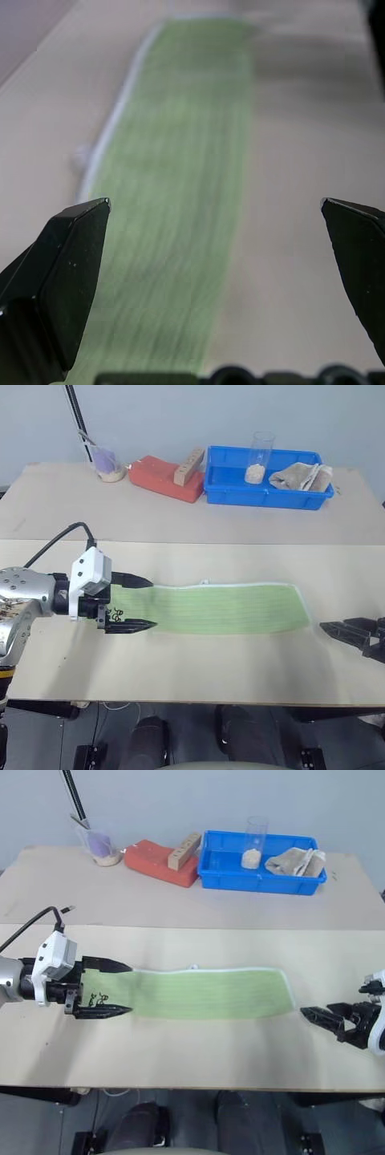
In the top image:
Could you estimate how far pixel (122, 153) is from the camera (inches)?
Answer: Estimated at 10in.
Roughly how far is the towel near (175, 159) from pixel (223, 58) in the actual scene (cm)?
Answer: Best guess: 15cm.
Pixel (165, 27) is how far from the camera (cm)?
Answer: It's 37cm away.
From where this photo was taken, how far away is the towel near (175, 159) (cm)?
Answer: The depth is 24cm.
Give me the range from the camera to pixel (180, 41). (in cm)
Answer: About 35cm.
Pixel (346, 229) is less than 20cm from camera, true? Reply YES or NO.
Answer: YES.
